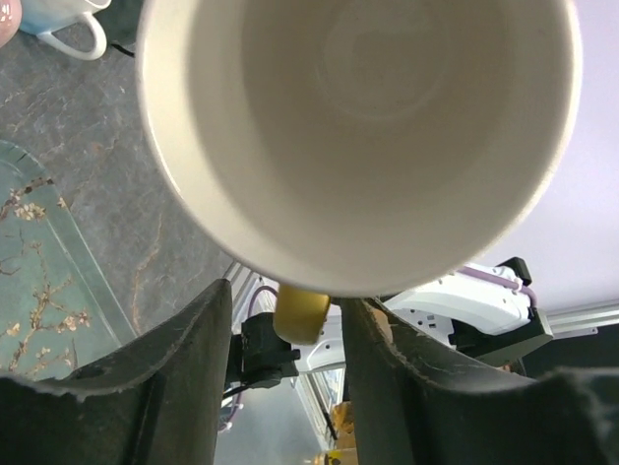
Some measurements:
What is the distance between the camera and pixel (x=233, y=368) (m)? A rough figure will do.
0.54 meters.

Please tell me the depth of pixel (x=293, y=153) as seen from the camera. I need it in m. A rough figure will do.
0.12 meters.

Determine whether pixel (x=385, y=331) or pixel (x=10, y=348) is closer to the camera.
Pixel (x=385, y=331).

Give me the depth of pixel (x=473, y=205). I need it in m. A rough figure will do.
0.09 meters.

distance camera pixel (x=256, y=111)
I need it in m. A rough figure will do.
0.11 meters.

